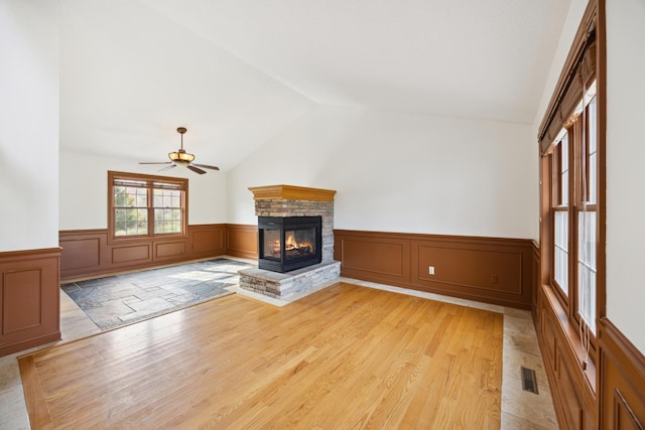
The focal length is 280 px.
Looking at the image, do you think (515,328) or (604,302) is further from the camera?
(515,328)

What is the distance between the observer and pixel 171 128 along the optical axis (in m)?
5.26

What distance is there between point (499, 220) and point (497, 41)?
283 centimetres

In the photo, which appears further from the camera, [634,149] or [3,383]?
[3,383]

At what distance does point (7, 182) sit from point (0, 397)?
1.81 m

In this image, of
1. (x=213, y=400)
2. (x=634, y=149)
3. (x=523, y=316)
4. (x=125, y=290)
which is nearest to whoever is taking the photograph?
(x=634, y=149)

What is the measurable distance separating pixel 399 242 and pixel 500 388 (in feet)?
9.25

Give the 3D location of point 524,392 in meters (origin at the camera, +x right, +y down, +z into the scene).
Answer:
(1.53, 1.34, 2.09)

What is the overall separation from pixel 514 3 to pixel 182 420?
3.13m

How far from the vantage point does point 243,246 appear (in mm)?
7699

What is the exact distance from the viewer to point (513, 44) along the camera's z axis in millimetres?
1766

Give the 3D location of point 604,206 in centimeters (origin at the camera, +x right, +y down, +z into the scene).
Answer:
(102, -3, 100)

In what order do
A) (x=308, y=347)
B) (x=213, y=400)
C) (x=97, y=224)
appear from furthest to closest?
(x=97, y=224) > (x=308, y=347) > (x=213, y=400)

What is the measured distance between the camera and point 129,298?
13.8 ft

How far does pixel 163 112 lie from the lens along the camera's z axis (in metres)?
4.73

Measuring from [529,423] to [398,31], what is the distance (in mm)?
2775

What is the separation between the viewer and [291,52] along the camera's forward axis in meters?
2.93

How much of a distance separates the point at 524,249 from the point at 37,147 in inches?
227

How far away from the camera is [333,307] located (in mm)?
3869

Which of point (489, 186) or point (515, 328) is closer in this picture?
point (515, 328)

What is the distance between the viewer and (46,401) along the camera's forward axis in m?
2.00

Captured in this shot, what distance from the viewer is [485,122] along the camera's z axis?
396 cm

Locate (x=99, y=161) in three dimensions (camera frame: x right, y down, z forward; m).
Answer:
(-4.63, -1.11, 5.72)
